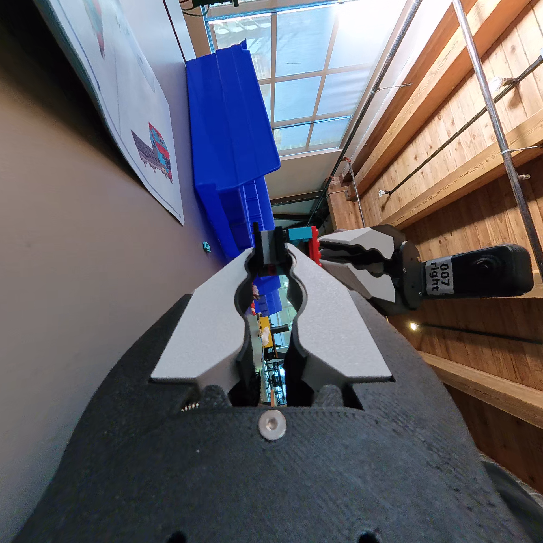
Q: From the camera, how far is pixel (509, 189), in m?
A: 2.273
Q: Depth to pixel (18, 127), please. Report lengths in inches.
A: 2.7
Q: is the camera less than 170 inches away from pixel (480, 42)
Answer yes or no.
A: Yes.
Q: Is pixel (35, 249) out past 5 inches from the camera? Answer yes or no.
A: No.
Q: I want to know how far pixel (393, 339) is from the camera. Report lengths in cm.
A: 7.4
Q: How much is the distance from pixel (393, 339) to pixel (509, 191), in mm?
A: 3317
